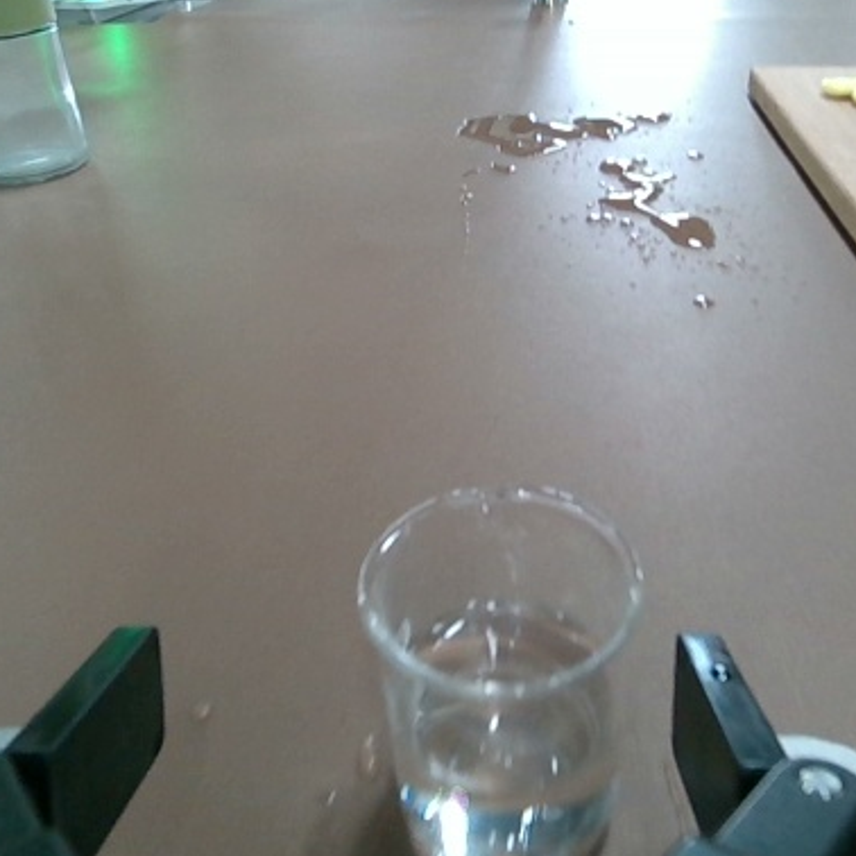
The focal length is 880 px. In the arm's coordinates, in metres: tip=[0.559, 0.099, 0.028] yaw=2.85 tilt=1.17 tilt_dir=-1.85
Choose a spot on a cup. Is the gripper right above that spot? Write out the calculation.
Cup: pixel (501, 680)
Going straight down, the gripper lands at: (437, 761)
Offset right in the picture ~ 0.014 m
Offset up in the picture ~ 0.021 m
Picture right, in the arm's axes = (cos(yaw), sin(yaw)) = (cos(2.85), sin(2.85)) = (-0.958, 0.287)
Picture up, in the arm's axes = (-sin(yaw), cos(yaw)) = (-0.287, -0.958)
Move = offset right * picture right + offset up * picture up = 0.014 * (-0.958, 0.287) + 0.021 * (-0.287, -0.958) = (-0.019, -0.016) m
Target = tip + move = (0.559, 0.099) + (-0.019, -0.016) = (0.540, 0.083) m
Distance to move = sqrt((-0.019)**2 + (-0.016)**2) = 0.025 m
Lined up (within 0.02 m)? 0.025 >= 0.02, so no
